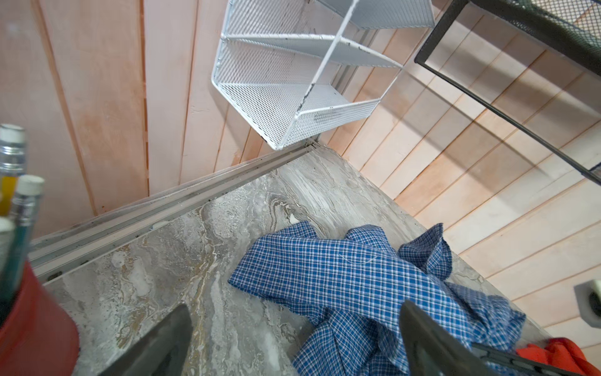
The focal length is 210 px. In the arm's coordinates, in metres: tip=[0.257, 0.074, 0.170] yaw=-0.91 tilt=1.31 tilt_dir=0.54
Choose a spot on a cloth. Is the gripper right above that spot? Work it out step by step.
Cloth: pixel (345, 282)
Where the gripper would land: below the picture
Offset right in the picture ~ 0.088 m
Offset up in the picture ~ 0.061 m
Picture right, in the arm's axes = (cos(yaw), sin(yaw)) = (cos(-0.91), sin(-0.91)) = (0.614, -0.790)
Picture up, in the arm's axes = (-sin(yaw), cos(yaw)) = (0.790, 0.614)
Move = offset right * picture right + offset up * picture up = 0.088 * (0.614, -0.790) + 0.061 * (0.790, 0.614) = (0.102, -0.032) m
Goal = tip + move = (0.257, 0.074) + (0.102, -0.032) = (0.359, 0.042) m
Distance to move = sqrt(0.102**2 + (-0.032)**2) = 0.107 m
Lined up (within 0.02 m)? 0.107 >= 0.02, so no
